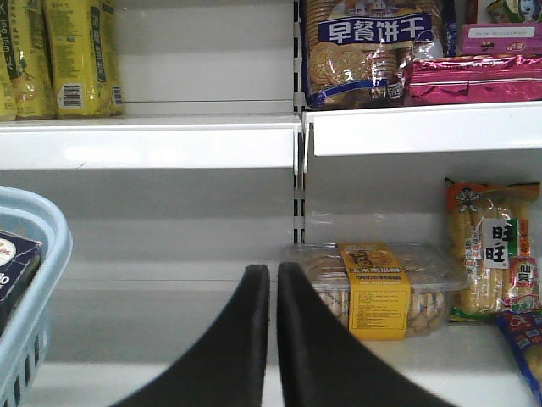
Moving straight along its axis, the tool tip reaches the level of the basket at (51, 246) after 0.17 m.
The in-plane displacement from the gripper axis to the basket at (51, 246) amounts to 0.15 m to the left and 0.07 m down.
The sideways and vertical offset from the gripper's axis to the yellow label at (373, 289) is 0.13 m to the right and 0.22 m down.
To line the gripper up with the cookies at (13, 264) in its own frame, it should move 0.16 m to the left and 0.07 m down.
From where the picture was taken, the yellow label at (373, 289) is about 0.51 m away.
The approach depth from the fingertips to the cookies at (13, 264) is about 0.13 m.
